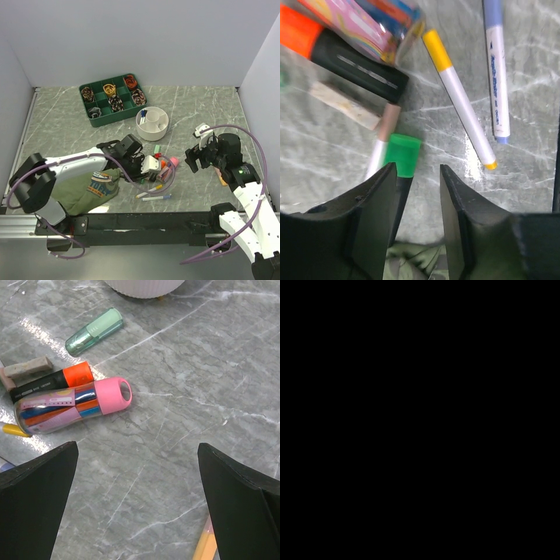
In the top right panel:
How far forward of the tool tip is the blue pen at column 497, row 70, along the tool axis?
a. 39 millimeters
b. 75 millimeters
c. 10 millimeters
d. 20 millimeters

b

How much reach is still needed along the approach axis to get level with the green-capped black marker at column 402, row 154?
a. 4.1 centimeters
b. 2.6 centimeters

b

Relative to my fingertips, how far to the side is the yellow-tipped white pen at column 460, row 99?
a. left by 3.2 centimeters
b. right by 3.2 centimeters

b

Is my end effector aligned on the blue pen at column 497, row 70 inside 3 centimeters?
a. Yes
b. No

b

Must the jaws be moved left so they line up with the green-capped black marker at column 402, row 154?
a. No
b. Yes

b

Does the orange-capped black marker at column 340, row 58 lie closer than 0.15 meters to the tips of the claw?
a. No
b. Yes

b

